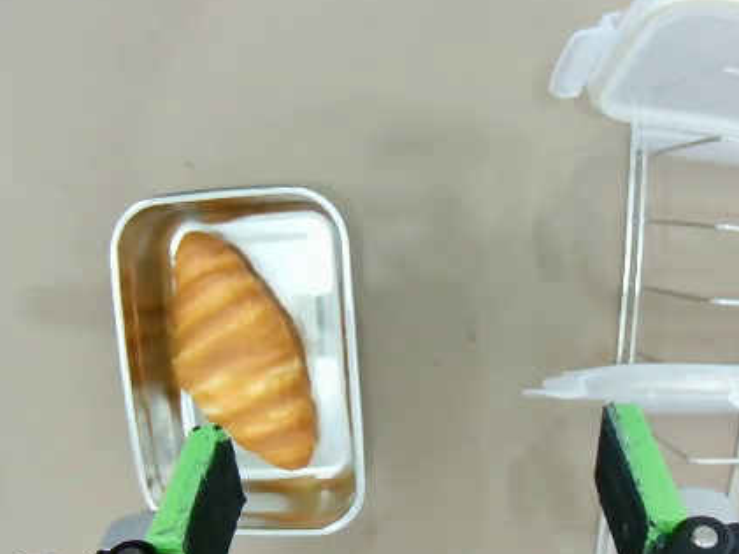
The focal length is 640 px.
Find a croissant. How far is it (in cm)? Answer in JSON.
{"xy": [239, 363], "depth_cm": 32.7}
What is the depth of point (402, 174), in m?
0.36
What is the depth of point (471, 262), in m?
0.36
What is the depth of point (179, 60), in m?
0.35
